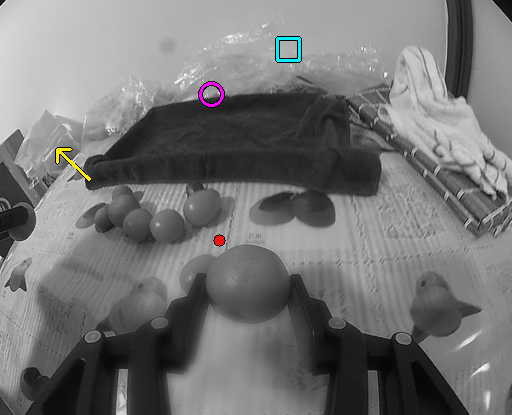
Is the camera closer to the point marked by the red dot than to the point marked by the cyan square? yes
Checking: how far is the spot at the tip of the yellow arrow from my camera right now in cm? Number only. 44.8
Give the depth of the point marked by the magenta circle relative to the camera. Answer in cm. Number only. 41.1
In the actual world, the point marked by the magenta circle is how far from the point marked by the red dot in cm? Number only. 33.3
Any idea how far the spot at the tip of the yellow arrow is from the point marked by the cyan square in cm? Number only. 63.9
